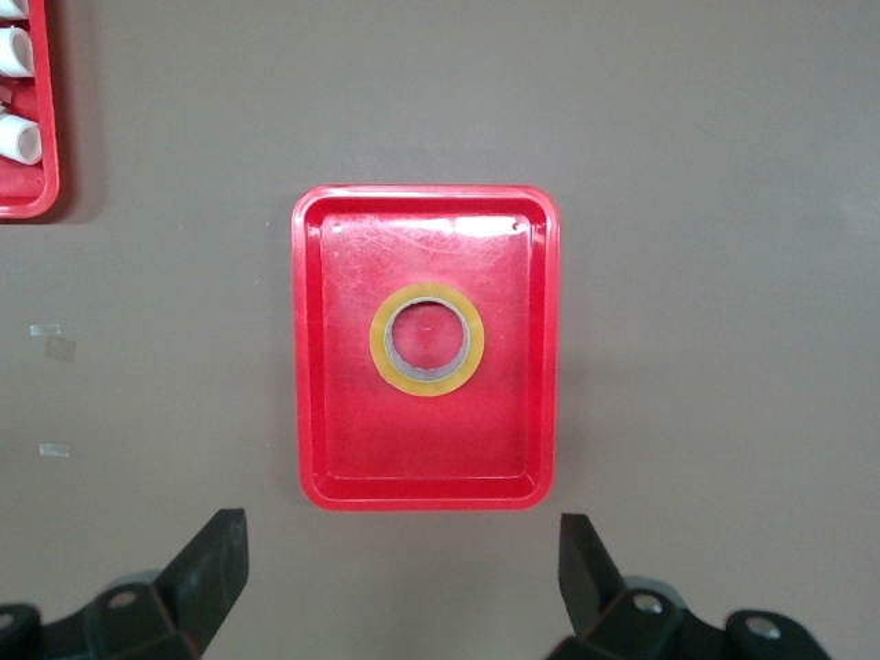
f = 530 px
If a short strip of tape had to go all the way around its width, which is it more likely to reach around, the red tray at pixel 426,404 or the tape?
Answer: the tape
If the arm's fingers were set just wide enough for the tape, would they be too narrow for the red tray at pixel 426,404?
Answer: yes
